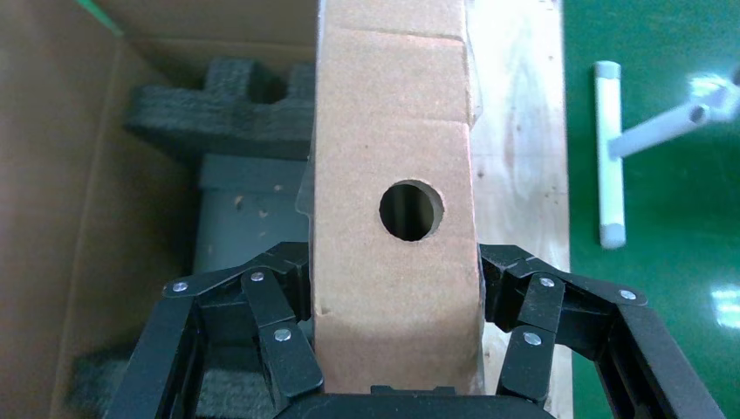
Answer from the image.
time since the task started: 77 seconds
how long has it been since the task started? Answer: 77 seconds
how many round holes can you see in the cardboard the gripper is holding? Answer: just one
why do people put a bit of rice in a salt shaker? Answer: the rice soaks up moisture so the salt doesn't clump.
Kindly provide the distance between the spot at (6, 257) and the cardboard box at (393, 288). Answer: 12.3 inches.
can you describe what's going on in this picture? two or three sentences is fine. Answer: a black gripper is holding a narrow piece of cardboard packaging between its fingers. on the left there's an open cardboard box with dark foam inside, and a pale board runs along its right side. further right, some white tube-like parts stand out against a shiny surface.
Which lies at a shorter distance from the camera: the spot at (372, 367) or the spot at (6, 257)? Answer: The spot at (372, 367).
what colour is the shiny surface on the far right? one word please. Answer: green
